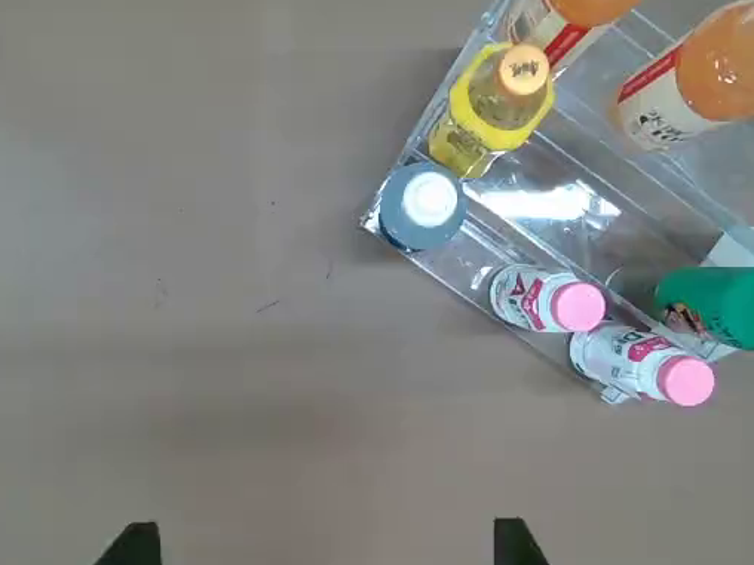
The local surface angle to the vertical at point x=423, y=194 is 89 deg.
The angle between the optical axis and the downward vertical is 2 deg.
